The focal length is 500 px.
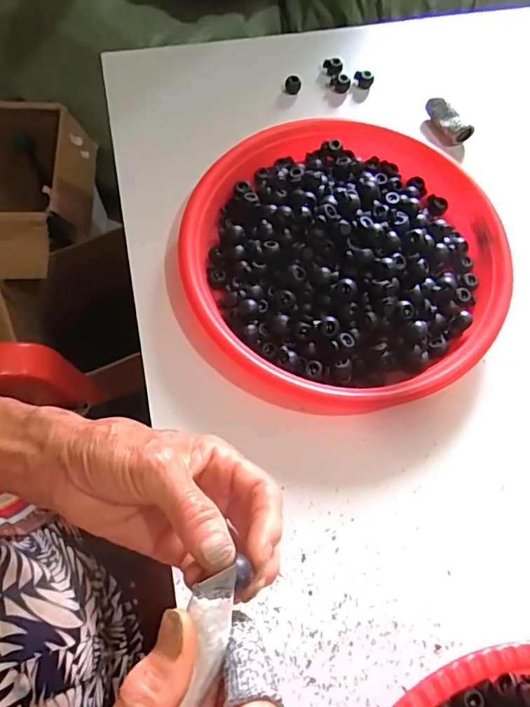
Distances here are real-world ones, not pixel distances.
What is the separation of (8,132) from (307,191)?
0.652 meters

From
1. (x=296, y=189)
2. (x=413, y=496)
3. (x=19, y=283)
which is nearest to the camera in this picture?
(x=413, y=496)

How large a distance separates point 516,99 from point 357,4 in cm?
29.6

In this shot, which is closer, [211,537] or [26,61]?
[211,537]

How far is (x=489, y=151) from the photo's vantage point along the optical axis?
2.089 ft

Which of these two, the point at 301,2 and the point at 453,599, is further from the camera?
the point at 301,2

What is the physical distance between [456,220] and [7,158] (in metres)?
0.778

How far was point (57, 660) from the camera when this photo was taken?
0.980 feet

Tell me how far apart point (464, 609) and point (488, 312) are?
20.8 cm

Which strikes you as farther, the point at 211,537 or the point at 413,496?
the point at 413,496

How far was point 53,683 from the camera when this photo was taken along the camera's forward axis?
291mm

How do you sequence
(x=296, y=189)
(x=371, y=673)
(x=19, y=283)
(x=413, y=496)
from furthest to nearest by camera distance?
(x=19, y=283) → (x=296, y=189) → (x=413, y=496) → (x=371, y=673)

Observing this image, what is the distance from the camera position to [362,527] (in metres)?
0.340

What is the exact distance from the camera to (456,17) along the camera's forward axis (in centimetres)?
53.4

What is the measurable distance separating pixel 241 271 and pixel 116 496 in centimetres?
20.5

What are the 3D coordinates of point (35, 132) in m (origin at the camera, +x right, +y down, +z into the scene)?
(-0.376, -0.362, 0.812)

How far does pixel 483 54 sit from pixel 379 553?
1.814 ft

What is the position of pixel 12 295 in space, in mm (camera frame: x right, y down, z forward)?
(-393, -90, 773)

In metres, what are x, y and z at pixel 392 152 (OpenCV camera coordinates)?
(0.112, -0.177, 0.438)

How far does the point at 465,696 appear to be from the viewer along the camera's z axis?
0.887 ft

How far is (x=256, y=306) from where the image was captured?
37.6 cm

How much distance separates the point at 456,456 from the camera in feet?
1.176

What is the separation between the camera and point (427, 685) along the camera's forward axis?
0.233 metres
